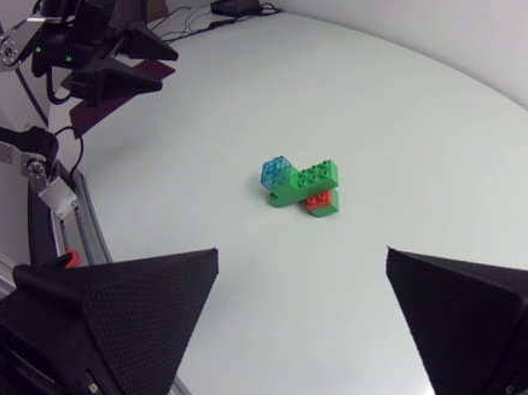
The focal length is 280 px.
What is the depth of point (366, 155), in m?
0.435
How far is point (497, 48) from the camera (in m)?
0.511
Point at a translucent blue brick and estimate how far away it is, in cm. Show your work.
Pixel: (274, 174)
Opposite edges: (261, 179), (290, 165)
Apparent size = sqrt((290 - 261)^2 + (179 - 165)^2) = 32 px
True size ≈ 4.1 cm
Depth = focal length * true size / apparent size = 280 * 4.1 / 32 = 35.9 cm
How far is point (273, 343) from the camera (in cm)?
26.7
